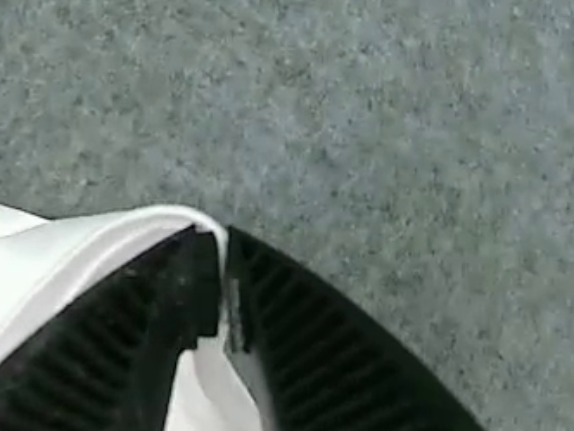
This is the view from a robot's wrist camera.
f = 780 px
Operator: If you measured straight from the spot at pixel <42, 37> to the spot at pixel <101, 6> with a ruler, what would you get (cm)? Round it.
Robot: 2 cm.
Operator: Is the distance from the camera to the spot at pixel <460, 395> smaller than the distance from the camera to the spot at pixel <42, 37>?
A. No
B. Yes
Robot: A
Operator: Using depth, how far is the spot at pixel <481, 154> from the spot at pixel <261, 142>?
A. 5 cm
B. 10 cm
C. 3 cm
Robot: B
